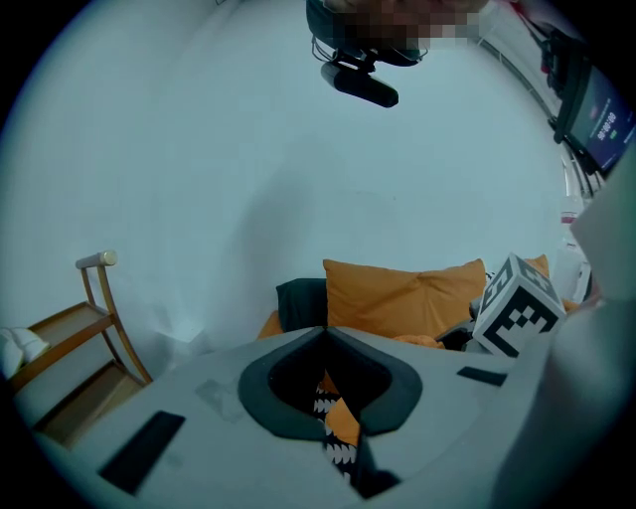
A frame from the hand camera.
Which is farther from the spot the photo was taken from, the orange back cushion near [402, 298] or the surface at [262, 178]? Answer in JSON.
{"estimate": "surface at [262, 178]"}
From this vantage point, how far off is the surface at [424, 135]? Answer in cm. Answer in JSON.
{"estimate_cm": 39.6}
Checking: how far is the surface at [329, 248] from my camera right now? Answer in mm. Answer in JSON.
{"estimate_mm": 467}
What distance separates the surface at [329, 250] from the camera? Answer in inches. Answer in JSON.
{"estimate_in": 18.4}
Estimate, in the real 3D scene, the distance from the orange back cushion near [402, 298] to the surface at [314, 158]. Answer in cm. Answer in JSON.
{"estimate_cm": 45.2}
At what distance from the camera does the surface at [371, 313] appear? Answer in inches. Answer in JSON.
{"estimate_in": 11.3}
